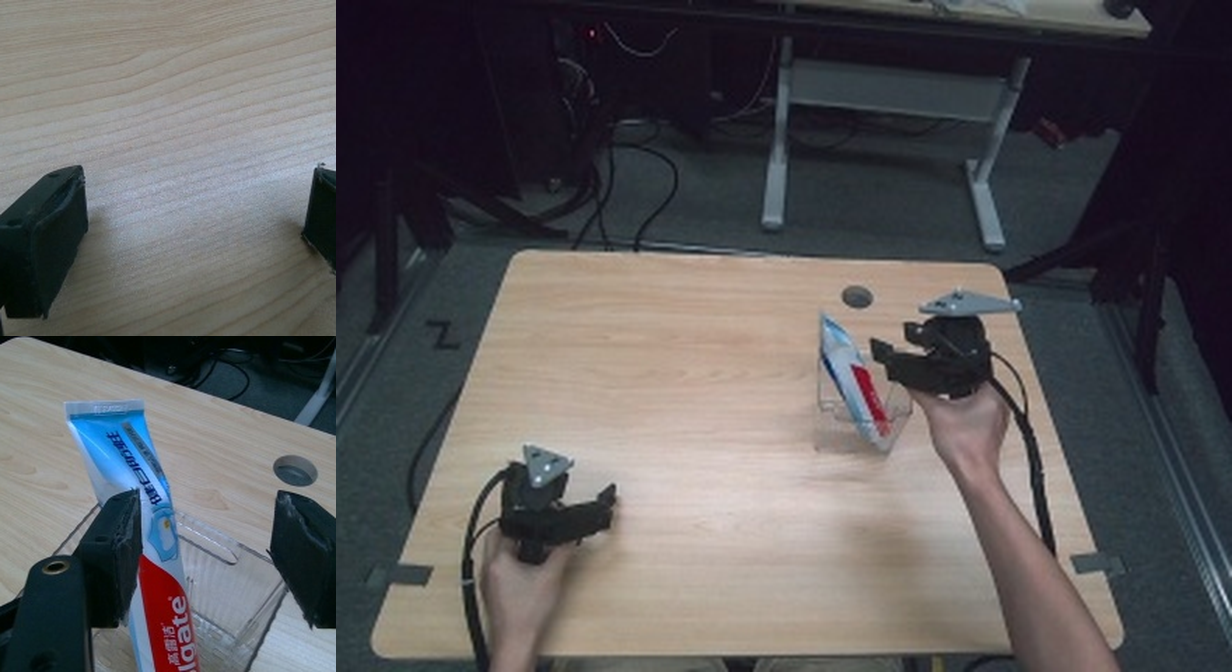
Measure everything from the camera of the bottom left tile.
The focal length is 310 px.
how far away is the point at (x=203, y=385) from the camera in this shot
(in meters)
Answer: 1.579
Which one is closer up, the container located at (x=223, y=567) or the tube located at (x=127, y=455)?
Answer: tube
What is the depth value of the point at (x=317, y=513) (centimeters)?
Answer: 8.4
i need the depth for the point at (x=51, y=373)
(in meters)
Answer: 0.486
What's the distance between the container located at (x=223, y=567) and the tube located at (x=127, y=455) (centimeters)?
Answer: 8.3
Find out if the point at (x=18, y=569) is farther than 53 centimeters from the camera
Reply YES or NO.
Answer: NO
